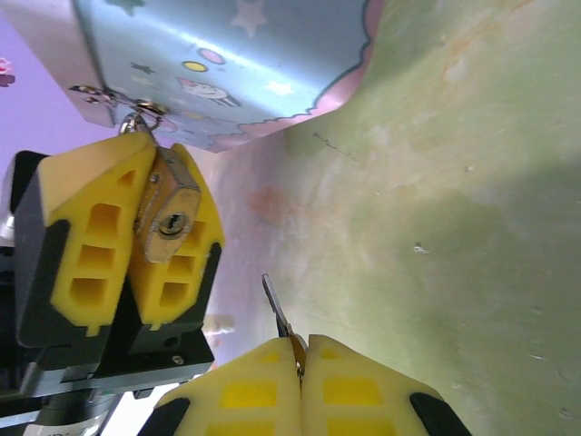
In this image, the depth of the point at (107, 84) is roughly 0.115 meters.
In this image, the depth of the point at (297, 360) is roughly 0.078 meters.
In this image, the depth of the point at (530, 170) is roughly 0.072 meters.
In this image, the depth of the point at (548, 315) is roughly 0.069 meters.
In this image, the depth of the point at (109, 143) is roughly 0.117 meters.
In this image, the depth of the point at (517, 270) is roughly 0.074 meters.
